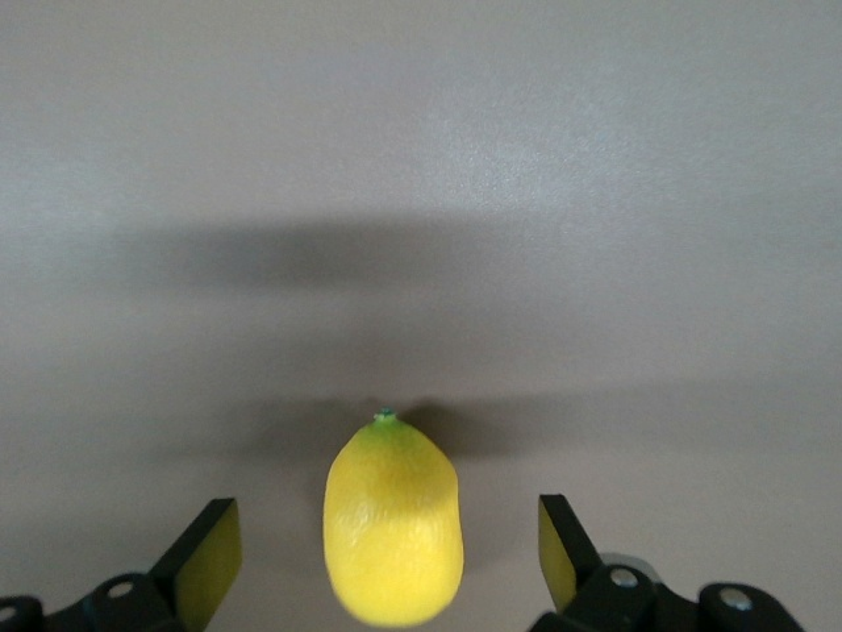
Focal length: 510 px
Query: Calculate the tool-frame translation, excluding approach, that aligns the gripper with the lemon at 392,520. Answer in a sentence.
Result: In the tool frame, pointing the fingers straight at the lemon at 392,520 calls for a shift of 1mm to the left and 21mm down.
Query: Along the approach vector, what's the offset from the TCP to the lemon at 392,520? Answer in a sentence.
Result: Along the tool axis, the lemon at 392,520 sits beyond the tool tip by 27mm.
